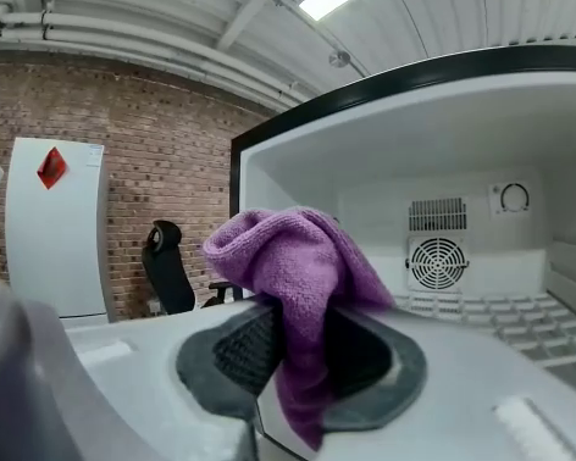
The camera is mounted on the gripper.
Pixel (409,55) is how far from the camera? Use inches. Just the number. 46.5
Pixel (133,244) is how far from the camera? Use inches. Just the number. 47.3
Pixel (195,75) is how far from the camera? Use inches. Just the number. 48.8
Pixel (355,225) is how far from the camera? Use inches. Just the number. 11.6
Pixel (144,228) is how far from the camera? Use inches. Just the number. 49.1
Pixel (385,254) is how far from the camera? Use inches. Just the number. 10.3
